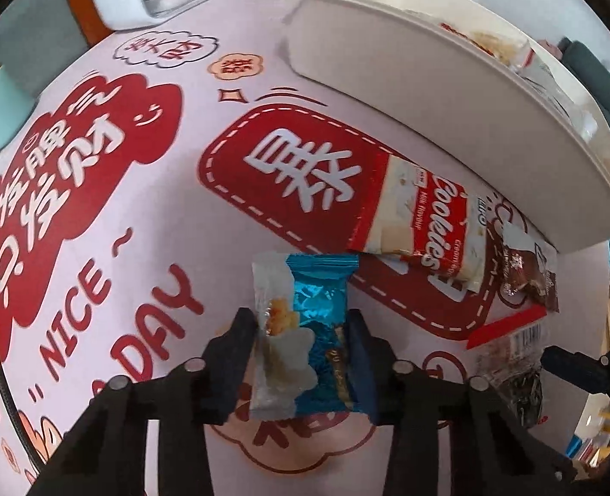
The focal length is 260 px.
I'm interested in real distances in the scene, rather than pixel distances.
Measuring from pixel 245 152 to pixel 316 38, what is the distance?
99 millimetres

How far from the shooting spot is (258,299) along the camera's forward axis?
113mm

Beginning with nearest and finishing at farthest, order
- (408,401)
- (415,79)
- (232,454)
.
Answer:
(408,401), (232,454), (415,79)

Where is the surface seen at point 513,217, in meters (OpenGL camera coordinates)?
(0.158, 0.023, -0.153)

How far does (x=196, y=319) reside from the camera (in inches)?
4.88

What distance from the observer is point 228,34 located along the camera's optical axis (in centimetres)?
22.7

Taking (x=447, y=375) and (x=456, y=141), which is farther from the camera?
(x=456, y=141)

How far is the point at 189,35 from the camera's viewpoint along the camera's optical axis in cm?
23.2

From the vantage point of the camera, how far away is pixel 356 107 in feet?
0.586

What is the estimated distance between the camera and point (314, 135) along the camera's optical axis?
0.167m

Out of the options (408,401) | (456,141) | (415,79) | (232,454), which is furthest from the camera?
(456,141)

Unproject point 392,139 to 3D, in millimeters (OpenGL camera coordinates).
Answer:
(62, 76, -169)

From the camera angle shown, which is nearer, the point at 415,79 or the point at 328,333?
the point at 328,333

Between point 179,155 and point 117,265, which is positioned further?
point 179,155

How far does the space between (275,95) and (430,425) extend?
21.7cm

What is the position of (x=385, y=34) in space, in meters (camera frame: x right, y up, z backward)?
(0.049, 0.125, -0.112)

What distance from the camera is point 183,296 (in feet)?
0.419

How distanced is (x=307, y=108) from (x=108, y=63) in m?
0.319

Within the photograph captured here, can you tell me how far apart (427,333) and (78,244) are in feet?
0.749

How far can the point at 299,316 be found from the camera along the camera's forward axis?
10.9 centimetres

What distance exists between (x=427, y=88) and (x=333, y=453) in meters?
0.213

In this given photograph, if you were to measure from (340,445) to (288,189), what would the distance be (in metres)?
0.144

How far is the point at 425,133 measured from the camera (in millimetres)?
165
